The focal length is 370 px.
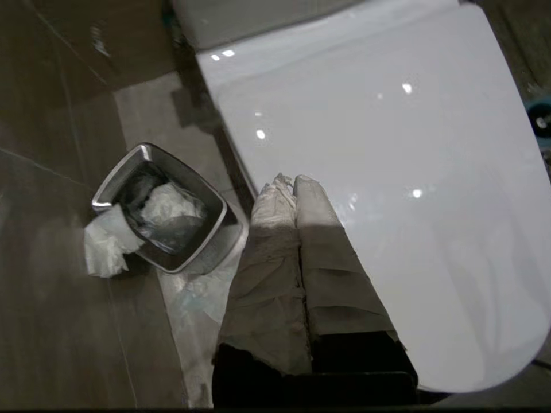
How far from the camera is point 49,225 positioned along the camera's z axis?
0.552 m

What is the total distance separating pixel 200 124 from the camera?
3.411 ft

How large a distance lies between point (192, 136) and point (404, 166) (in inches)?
26.58

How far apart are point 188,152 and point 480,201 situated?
731 mm

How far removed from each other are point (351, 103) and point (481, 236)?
246mm

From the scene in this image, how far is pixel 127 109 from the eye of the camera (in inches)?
41.77

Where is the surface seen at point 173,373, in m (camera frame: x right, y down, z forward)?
(-0.230, 0.375, 0.816)

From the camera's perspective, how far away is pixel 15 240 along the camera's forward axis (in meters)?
0.460

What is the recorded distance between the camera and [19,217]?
0.487 meters

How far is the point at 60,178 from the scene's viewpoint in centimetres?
63.4

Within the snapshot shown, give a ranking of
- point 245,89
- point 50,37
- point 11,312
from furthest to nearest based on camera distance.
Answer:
point 50,37 → point 245,89 → point 11,312

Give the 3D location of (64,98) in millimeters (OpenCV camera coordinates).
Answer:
(-445, -228, 763)

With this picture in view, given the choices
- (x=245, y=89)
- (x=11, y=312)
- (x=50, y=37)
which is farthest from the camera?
(x=50, y=37)

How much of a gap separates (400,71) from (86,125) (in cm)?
67.5

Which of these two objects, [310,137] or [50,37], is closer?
[310,137]

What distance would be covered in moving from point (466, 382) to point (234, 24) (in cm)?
55.2

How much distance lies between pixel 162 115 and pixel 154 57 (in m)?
0.157

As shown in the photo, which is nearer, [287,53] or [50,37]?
[287,53]

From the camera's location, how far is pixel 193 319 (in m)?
0.925

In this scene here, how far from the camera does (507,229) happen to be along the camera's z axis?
49.5 cm

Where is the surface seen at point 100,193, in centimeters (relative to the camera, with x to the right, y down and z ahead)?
(-32.6, -2.4, 67.6)

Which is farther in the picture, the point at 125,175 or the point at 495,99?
the point at 125,175

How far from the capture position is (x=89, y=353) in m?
0.536
